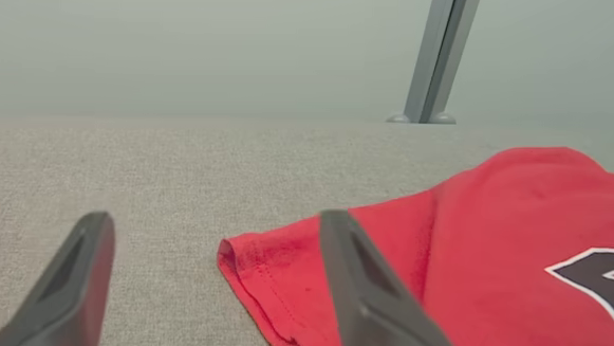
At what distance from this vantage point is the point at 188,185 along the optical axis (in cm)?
35.5

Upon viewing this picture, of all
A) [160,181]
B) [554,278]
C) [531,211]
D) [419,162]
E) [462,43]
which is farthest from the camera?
[462,43]

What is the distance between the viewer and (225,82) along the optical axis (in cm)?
74.1

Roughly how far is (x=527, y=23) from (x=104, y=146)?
0.628 m

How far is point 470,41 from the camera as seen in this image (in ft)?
2.562

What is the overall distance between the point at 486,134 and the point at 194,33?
1.320 ft

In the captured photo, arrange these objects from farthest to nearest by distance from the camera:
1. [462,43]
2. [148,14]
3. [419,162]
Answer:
[462,43] > [148,14] > [419,162]

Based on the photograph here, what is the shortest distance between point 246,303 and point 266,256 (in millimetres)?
29

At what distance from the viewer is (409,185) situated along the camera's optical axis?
387 mm

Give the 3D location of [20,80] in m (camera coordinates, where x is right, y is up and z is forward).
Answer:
(-0.404, 0.131, 0.688)

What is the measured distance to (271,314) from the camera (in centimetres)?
25.6

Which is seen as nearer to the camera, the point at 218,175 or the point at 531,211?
the point at 531,211

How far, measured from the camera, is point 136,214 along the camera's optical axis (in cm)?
32.1

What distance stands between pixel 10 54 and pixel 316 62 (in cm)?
42.6

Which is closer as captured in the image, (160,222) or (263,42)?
(160,222)

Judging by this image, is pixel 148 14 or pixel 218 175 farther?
pixel 148 14

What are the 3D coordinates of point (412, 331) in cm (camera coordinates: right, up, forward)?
(1.5, -2.3, 7.6)

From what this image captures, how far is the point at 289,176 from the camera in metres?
0.381

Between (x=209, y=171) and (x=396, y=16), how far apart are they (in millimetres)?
455

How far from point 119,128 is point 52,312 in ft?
1.250

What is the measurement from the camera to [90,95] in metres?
0.717

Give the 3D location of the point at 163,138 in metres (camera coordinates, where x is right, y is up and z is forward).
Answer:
(-0.119, 0.029, 0.419)

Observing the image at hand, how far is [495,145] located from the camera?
47.0 centimetres
